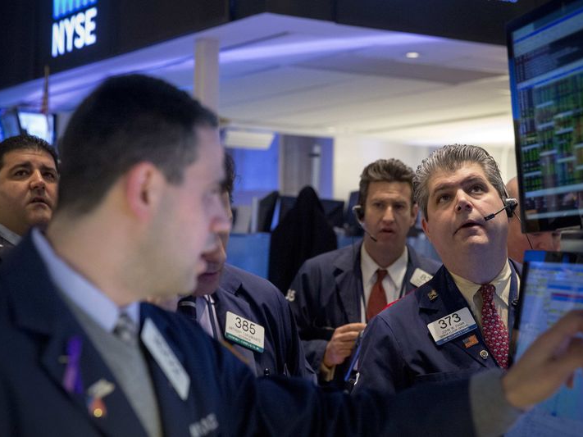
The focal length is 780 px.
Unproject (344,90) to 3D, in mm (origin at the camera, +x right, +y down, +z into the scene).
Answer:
(582, -1397, 8464)

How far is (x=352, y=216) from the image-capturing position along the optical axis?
6297mm

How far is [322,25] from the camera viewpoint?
4979 millimetres

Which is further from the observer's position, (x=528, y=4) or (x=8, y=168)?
(x=528, y=4)

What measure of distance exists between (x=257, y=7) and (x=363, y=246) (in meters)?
1.63

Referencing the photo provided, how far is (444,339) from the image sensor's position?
2161mm

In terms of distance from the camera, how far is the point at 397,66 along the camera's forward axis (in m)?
7.02

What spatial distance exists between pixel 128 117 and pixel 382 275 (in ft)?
9.33

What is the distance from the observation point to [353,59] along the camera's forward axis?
673 centimetres

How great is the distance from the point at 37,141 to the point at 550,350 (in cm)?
291

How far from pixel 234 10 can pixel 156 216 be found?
147 inches

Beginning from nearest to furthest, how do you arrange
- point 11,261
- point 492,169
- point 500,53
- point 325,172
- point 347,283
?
point 11,261, point 492,169, point 347,283, point 500,53, point 325,172

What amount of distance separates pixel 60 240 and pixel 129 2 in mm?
4491

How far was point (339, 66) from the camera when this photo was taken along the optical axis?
7118 mm

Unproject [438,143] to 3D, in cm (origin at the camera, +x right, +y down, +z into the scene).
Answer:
(253, -130, 1336)

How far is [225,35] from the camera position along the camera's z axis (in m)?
5.33

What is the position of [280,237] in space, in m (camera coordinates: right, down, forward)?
(-0.07, 0.12, 4.99)

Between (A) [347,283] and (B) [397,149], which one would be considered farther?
(B) [397,149]

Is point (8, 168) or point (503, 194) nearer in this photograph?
point (503, 194)

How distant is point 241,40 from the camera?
5.58 meters

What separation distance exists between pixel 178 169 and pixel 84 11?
5019 mm

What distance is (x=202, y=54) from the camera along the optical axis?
5404 millimetres

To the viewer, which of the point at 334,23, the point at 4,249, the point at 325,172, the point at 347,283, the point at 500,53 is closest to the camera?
the point at 4,249
